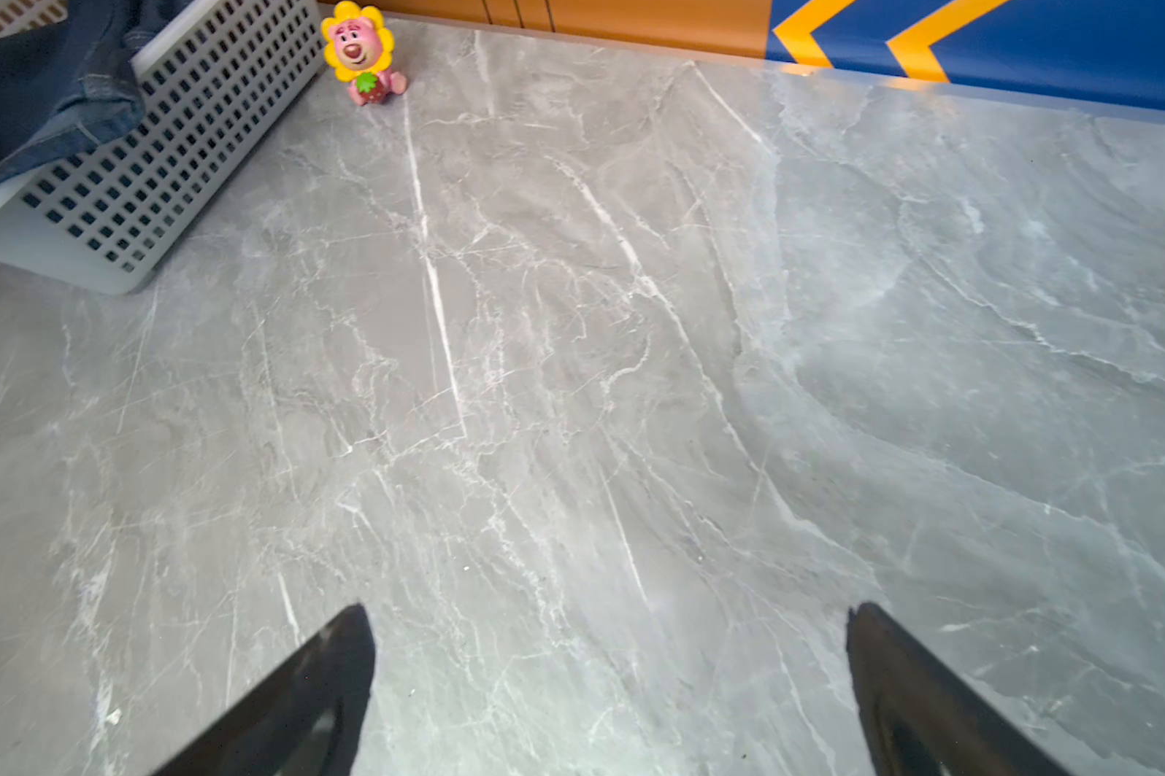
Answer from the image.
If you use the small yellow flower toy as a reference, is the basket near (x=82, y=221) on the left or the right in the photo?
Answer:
left
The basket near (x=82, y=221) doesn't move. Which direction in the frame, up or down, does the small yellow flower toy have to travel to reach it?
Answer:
down
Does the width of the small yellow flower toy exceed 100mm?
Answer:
no
